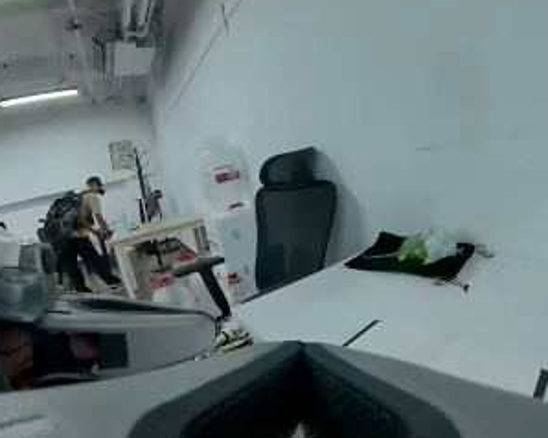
Quick one: depth of the notebook at (458, 359) in centimetres? Number only.
33.2
What's the range from the camera to pixel (418, 116) in centimetres? Number only.
71.7
distance from camera to pixel (412, 232) in centimetres? Number only.
83.6
What is the distance between the camera and pixel (168, 337) in centimetres? Number only.
15.0
what is distance of pixel (125, 11) to the camera
Measure in centimetres. Number only.
208.5
What depth would a depth sensor at the camera report for pixel (420, 264) in centimetres? Number only.
63.8
Measured from the camera, is pixel (282, 70) farther than pixel (423, 80)?
yes
how far between pixel (423, 80) and pixel (168, 337)
Measure in centimetres. Number only.
84.3
